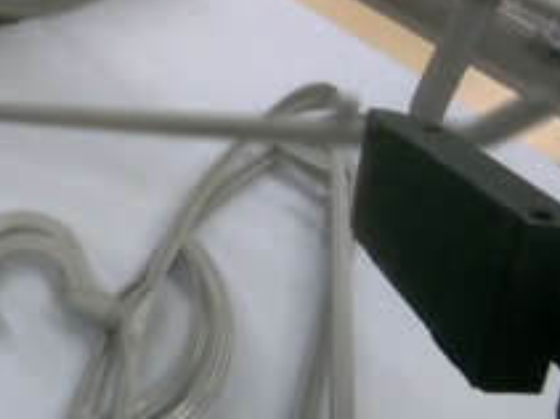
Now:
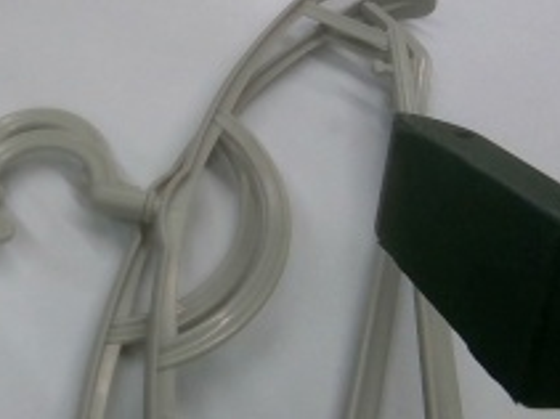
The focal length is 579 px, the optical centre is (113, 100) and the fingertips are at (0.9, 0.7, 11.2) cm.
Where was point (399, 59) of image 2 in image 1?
[338, 184]
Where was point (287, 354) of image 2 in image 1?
out of view
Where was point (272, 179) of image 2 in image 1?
[220, 293]
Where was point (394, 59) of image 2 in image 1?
[333, 184]
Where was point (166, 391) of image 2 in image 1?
out of view
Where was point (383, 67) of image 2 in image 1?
[323, 192]
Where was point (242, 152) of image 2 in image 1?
[197, 265]
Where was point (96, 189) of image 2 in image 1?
[70, 295]
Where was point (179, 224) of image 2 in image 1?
[139, 329]
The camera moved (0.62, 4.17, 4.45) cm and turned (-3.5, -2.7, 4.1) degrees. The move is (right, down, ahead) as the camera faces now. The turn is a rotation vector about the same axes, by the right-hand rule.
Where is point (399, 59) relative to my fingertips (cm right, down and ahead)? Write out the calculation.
Match in image 1: (338, 184)
Lens distortion: small
With the camera's turn undone = (338, 184) rotated by (3.5, 2.7, -4.1) degrees = (373, 132)
Parallax in y = 132 - 59 = 73 px
Pixels from centre = 132 - 100 = 32 px
Depth = (focal length × move down - pixels from centre × move ahead) / parallax = (579 × 4.17 - 32 × 4.45) / 73 = (2414.43 - 142.4) / 73 = 2272.03 / 73 = 31.1 cm
Right of the camera = (x - centre x) × depth / focal length = (399 - 113) × 31.1 / 579 = 15.4 cm
Down from the camera = (y - centre y) × depth / focal length = (59 - 100) × 31.1 / 579 = -2.2 cm
From the fingertips = (right, down, depth) - fingertips = (15.4, -2.2, 31.1) - (0.9, 0.7, 11.2) = (14.5, -2.9, 19.9) cm
If I closed now, would that point be between the fingertips? no
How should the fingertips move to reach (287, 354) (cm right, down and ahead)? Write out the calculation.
Match in image 1: out of view, so can't triangulate
Depth by eye ≈ 21.5 cm
Right of the camera = (x - centre x) × depth / focal length = (287 - 113) × 21.5 / 579 = 6.5 cm
Down from the camera = (y - centre y) × depth / focal length = (354 - 100) × 21.5 / 579 = 9.4 cm
From the fingertips = (right, down, depth) - fingertips = (6.5, 9.4, 21.5) - (0.9, 0.7, 11.2) = (5.6, 8.7, 10.3) cm
If I closed now, would that point be between the fingertips? no
